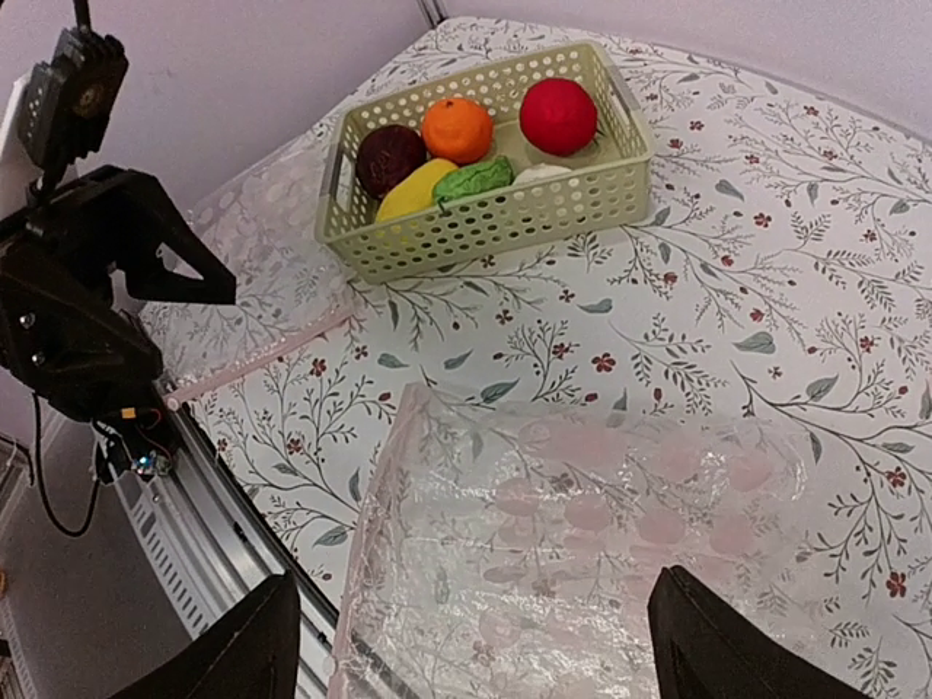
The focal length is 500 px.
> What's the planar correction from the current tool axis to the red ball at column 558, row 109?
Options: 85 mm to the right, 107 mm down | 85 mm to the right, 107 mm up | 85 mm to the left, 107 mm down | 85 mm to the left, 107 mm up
85 mm to the right, 107 mm up
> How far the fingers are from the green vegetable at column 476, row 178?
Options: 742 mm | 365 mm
365 mm
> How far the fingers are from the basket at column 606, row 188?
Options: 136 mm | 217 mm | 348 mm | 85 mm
348 mm
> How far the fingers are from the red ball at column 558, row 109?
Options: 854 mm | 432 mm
432 mm
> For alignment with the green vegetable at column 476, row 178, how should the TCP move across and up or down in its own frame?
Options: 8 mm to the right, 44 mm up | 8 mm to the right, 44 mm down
8 mm to the right, 44 mm up
